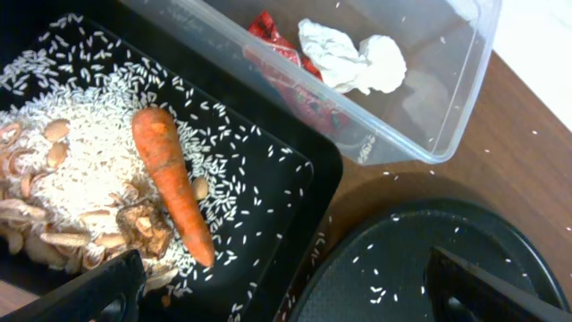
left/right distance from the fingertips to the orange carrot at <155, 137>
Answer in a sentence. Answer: The horizontal offset in the image from the tool tip to the orange carrot at <155, 137> is 3.7 inches to the left.
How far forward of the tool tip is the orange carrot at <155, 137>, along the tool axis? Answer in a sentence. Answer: The forward distance from the fingertips along the tool axis to the orange carrot at <155, 137> is 4.9 inches.
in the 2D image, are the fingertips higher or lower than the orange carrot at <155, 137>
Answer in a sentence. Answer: In the 2D image, the fingertips appear lower than the orange carrot at <155, 137>.
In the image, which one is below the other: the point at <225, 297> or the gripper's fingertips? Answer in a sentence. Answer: The point at <225, 297> appears below the gripper's fingertips in the image.
